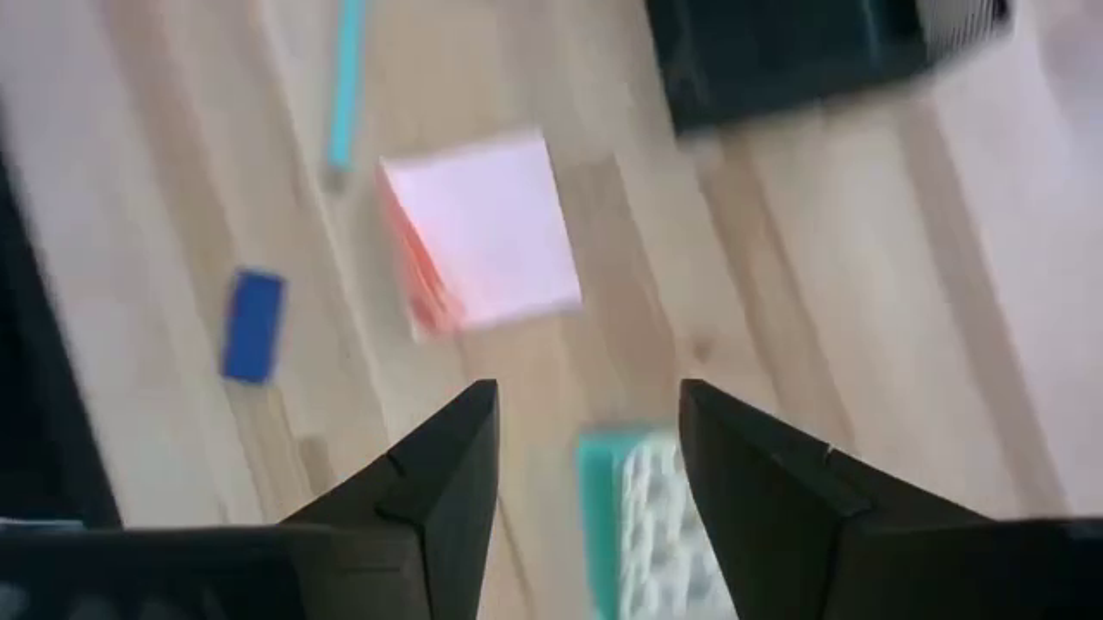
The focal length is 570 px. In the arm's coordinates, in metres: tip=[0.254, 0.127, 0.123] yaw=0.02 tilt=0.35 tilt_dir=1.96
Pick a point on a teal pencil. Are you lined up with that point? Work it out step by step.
Teal pencil: pixel (350, 50)
Going straight down, the gripper lands at: (616, 343)
Gap right in the picture: about -0.117 m
Gap up in the picture: about 0.129 m
Picture right, in the arm's axes = (cos(yaw), sin(yaw)) = (cos(0.02), sin(0.02)) = (1.000, 0.020)
Picture up, in the arm's axes = (-sin(yaw), cos(yaw)) = (-0.020, 1.000)
Move = gap right * picture right + gap up * picture up = -0.117 * (1.000, 0.020) + 0.129 * (-0.020, 1.000) = (-0.120, 0.127) m
Target = tip + move = (0.254, 0.127) + (-0.120, 0.127) = (0.134, 0.254) m
Length of the move = sqrt((-0.120)^2 + 0.127^2) = 0.175 m
Lined up (within 0.02 m)? 0.175 >= 0.02, so no
